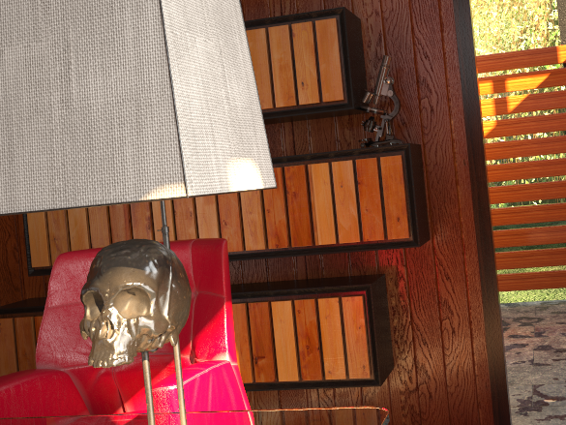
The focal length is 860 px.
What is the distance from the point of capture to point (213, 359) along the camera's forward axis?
2416mm

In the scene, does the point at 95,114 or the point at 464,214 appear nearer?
the point at 95,114

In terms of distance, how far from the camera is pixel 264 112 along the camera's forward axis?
334cm

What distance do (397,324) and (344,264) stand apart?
327 mm

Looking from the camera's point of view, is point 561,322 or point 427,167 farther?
point 561,322

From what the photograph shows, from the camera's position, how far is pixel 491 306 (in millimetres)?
3409

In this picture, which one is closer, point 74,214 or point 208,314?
point 208,314

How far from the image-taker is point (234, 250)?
3383 millimetres

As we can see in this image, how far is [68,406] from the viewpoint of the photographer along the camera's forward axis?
251 cm

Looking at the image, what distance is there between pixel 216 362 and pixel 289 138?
153 centimetres

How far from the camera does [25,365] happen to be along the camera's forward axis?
368 centimetres

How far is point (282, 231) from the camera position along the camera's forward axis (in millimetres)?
3321

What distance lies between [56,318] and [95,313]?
61.4 inches

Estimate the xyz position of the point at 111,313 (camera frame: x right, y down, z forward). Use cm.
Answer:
(-21, 12, 106)

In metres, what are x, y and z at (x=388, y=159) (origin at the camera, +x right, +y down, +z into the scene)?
(0.39, -0.20, 3.18)

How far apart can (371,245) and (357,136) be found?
53 cm

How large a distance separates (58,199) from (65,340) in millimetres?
1708

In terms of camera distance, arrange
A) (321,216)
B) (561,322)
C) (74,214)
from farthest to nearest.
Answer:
1. (561,322)
2. (74,214)
3. (321,216)

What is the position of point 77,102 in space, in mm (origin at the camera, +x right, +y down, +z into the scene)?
(-225, -122, 955)

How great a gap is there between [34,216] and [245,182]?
2718mm

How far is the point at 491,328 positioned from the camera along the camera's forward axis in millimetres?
3413

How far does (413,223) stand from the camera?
320 centimetres

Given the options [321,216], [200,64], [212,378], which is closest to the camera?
[200,64]
